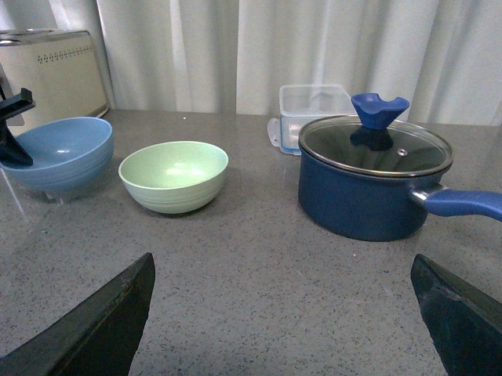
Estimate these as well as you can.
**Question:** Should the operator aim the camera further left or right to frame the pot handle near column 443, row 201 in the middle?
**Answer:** right

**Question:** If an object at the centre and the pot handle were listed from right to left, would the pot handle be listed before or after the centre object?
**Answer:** before

